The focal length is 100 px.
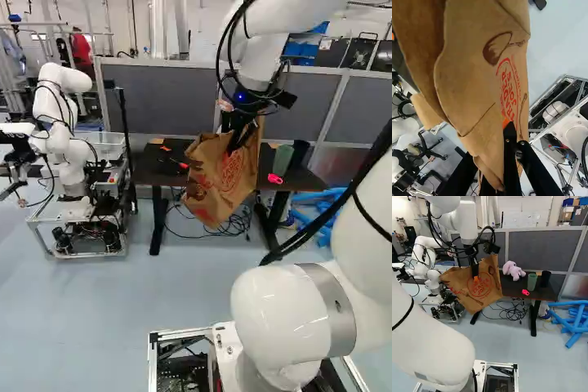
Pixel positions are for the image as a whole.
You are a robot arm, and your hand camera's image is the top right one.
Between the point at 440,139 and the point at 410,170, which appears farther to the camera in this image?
the point at 440,139

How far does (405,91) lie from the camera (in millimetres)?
884

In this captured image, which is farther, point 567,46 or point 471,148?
point 567,46

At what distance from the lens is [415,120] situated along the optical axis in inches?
32.20

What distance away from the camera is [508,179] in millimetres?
82

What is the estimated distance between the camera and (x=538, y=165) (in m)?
0.090

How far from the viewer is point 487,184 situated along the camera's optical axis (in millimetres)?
80

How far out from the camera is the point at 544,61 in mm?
947

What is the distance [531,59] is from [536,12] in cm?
40.0

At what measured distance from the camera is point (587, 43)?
0.791 metres

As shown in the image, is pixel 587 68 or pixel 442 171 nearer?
pixel 587 68

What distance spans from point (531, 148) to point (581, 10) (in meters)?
1.258

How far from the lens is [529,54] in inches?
38.15

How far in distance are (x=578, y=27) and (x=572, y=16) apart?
109 millimetres

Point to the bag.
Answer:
(472, 73)

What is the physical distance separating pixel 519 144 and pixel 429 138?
2152 millimetres

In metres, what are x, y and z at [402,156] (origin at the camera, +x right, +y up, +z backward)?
(-1.123, -0.760, -1.324)

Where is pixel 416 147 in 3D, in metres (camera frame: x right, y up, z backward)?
(-1.356, -0.923, -1.901)
